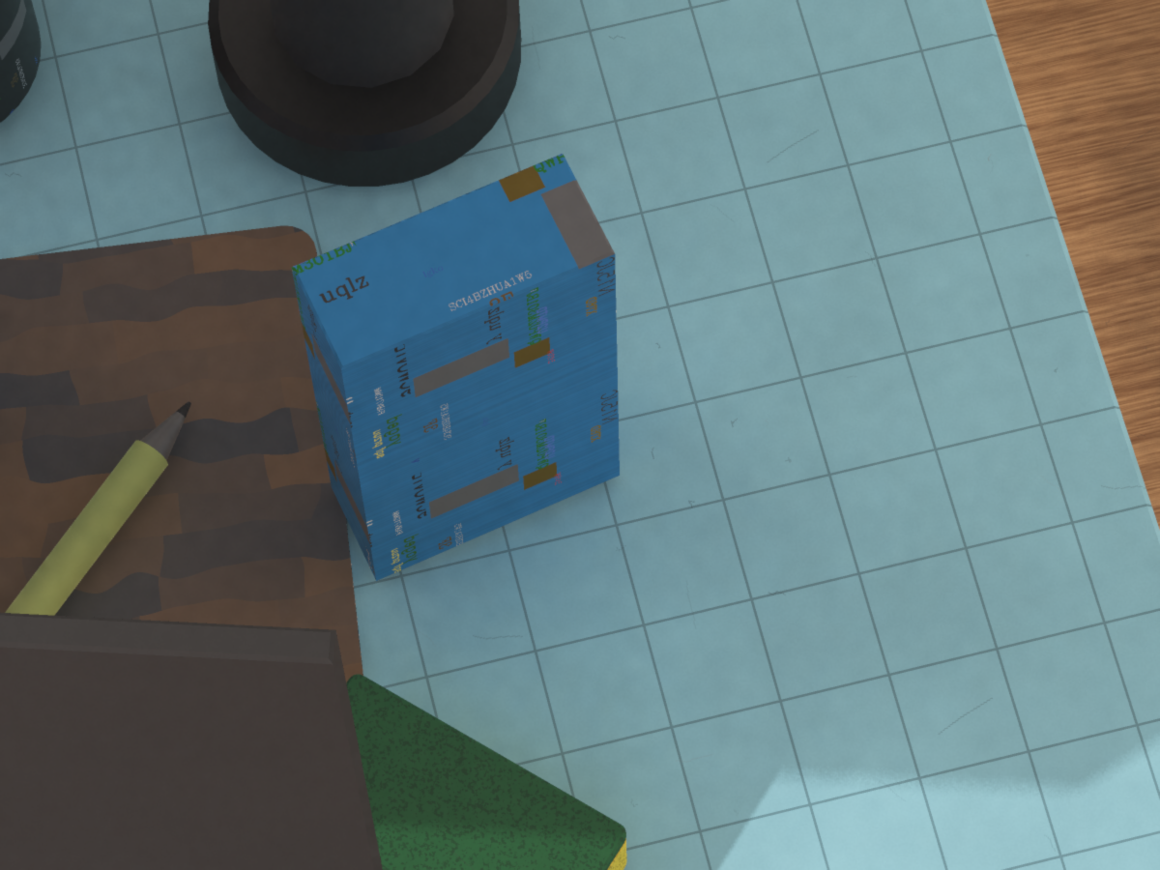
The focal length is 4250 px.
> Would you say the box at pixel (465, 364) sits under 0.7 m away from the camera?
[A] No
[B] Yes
A
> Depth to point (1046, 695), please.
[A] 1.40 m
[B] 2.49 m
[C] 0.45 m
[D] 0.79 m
A
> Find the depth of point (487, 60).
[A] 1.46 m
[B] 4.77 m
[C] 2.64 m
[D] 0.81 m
A
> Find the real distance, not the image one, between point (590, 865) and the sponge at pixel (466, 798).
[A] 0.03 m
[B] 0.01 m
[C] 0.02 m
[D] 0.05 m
D
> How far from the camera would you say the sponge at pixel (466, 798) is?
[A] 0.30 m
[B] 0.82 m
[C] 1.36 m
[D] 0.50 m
C
